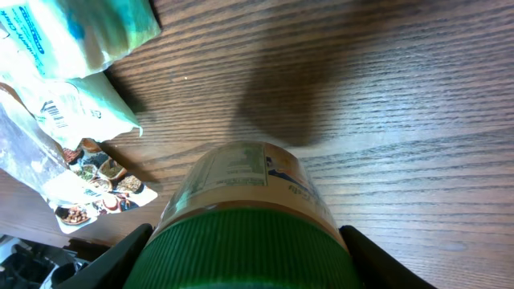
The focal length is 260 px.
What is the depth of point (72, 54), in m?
0.091
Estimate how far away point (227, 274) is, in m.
0.054
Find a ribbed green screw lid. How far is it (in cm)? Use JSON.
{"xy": [245, 247], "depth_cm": 6.0}
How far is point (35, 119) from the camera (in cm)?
19.1
